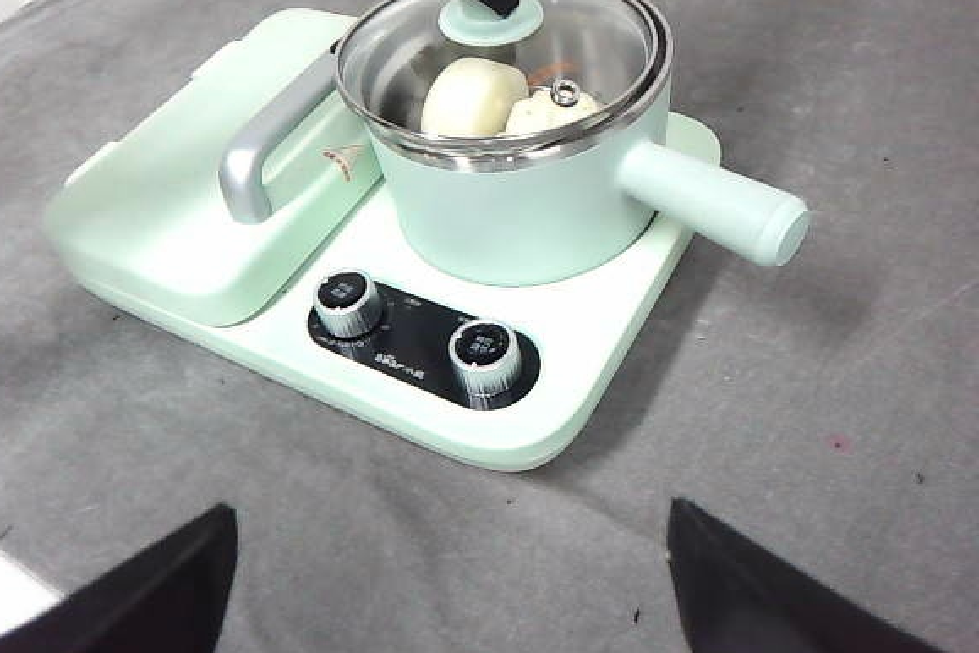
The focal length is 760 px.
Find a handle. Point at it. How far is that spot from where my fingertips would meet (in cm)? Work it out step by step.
Where the fingertips would meet: pixel (457, 527), depth ≈ 12.3 cm
Handle: pixel (760, 220), depth ≈ 31.1 cm
Forward = object depth - fingertip depth = 31.1 - 12.3 = 18.8 cm
Right of the fingertips ≈ 12.4 cm
Down from the fingertips ≈ -8.0 cm
Straight-line distance = √(forward² + right² + down²) = √(18.8² + 12.4² + (-8.0)²) = 23.9 cm
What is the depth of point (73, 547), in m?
0.418
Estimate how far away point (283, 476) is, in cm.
42.3
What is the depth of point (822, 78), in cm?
54.7
